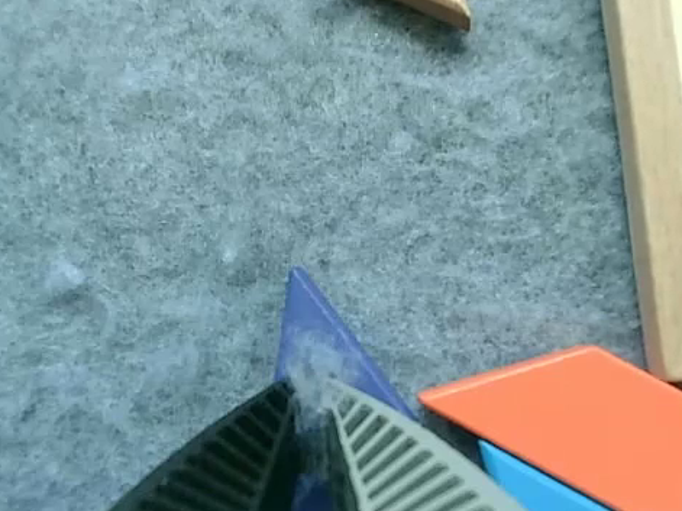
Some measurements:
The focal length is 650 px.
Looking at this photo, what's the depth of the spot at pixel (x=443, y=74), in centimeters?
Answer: around 13.5 centimeters
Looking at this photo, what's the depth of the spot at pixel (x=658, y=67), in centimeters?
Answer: around 12.9 centimeters
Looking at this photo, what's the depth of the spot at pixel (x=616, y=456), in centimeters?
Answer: around 11.5 centimeters
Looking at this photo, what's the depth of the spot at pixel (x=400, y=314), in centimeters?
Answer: around 13.0 centimeters
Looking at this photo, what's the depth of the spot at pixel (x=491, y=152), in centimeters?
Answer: around 13.2 centimeters
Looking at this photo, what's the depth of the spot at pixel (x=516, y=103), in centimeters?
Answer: around 13.3 centimeters
